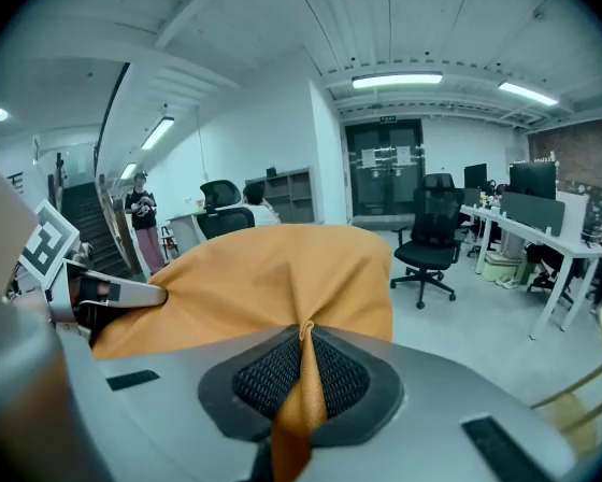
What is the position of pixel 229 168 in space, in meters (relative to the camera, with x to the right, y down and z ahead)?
(-1.013, -1.032, 2.115)

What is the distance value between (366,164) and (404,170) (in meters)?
0.928

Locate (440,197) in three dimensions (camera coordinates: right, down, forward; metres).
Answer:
(1.311, -0.424, 1.234)

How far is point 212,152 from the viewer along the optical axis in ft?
7.106

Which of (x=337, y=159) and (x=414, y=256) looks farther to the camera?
(x=337, y=159)

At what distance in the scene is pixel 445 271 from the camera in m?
1.545

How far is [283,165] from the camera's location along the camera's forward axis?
178.4 centimetres

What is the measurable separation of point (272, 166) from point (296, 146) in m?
0.357

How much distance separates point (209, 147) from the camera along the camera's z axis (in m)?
2.170

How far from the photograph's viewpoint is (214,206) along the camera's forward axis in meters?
0.976

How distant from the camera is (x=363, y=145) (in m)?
3.471

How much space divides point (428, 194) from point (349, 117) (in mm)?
2822

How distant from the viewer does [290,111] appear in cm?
156.8

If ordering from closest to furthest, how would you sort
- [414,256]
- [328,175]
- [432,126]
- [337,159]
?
[414,256] < [328,175] < [337,159] < [432,126]

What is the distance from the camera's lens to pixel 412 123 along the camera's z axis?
2.819 metres

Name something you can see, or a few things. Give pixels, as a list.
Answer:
- orange pillow (283, 279)

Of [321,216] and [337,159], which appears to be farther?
[337,159]

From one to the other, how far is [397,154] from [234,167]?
11.450ft
